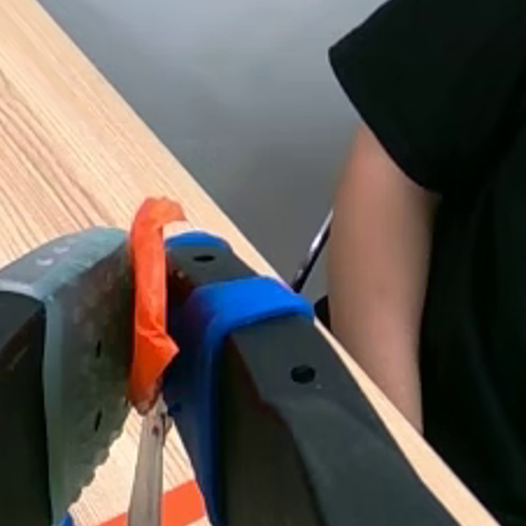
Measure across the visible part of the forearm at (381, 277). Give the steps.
True size: about 7.9 cm
Edges: (328, 274), (426, 280)
Size in the image = sqrt((426 - 328)^2 + (280 - 274)^2) = 98 px
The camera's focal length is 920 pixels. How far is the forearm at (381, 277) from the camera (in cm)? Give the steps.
Distance from the camera = focal length * true size / size in the image = 920 * 7.9 / 98 = 74.2 cm
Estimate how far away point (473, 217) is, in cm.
69.7
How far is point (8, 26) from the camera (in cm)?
70.0
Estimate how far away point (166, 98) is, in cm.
97.5
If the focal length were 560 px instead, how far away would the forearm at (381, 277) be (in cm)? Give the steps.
Distance from the camera = focal length * true size / size in the image = 560 * 7.9 / 98 = 45.1 cm
